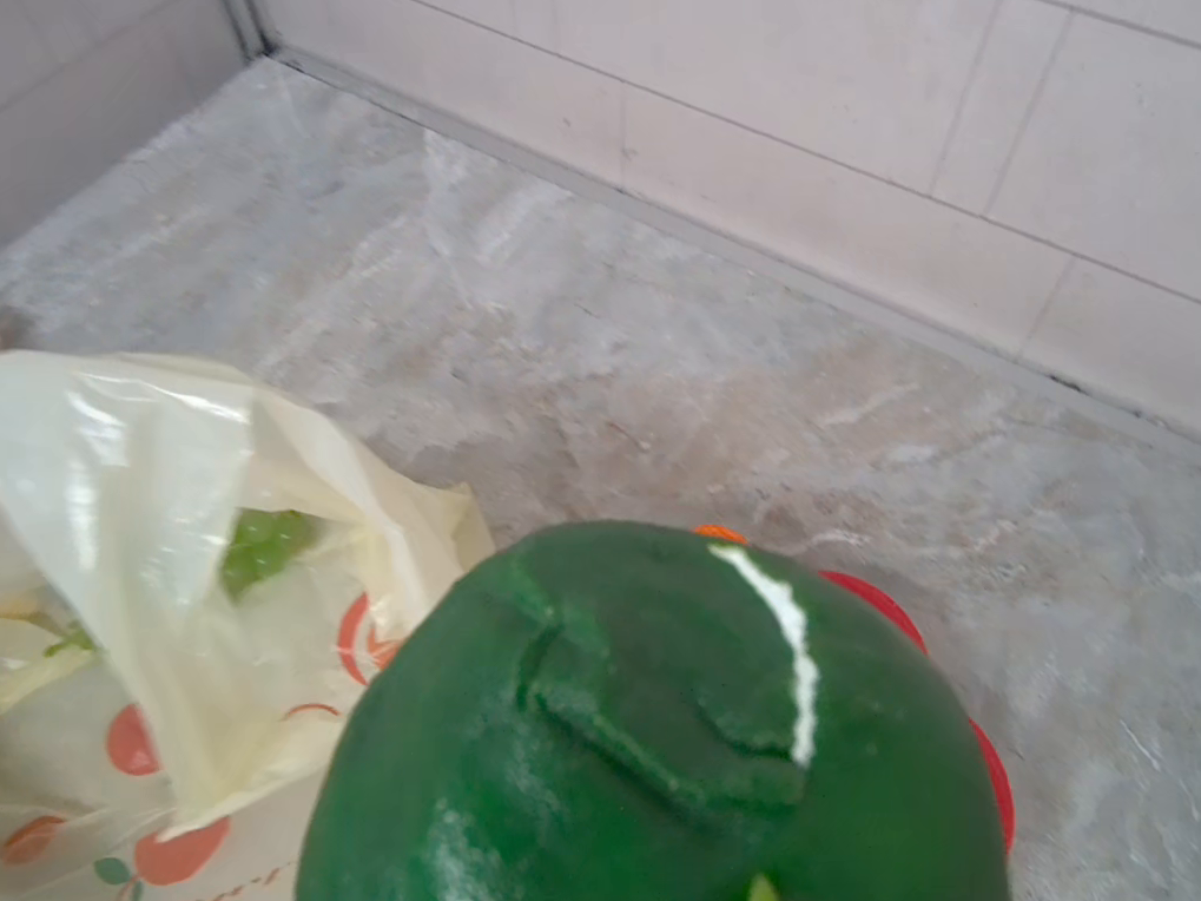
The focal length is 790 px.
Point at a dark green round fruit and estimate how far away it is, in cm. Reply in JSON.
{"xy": [568, 789], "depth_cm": 6.4}
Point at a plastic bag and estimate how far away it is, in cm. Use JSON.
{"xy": [58, 824], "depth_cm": 38.3}
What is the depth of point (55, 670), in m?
0.415
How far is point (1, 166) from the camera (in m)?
0.632
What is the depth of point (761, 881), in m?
0.063
